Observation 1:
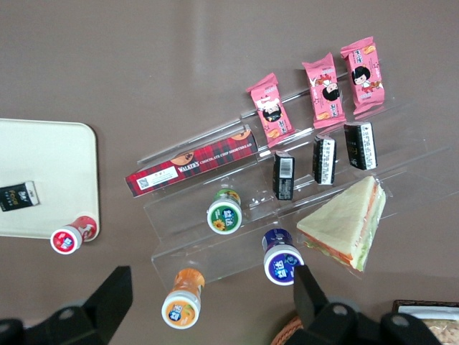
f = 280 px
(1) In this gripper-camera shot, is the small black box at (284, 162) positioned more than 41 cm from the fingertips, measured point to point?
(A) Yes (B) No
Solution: B
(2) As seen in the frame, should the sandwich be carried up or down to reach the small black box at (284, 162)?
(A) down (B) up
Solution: B
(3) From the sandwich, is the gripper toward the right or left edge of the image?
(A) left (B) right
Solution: A
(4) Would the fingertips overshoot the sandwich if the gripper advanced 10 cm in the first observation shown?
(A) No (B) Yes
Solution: A
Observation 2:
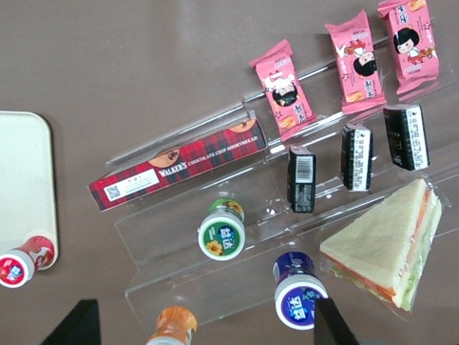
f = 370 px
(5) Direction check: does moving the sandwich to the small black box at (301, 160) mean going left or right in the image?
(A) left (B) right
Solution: A
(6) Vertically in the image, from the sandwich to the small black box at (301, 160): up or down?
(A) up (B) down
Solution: A
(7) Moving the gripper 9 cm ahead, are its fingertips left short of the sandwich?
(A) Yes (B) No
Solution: A
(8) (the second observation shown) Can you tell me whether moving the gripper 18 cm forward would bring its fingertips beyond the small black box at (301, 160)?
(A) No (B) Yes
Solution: A
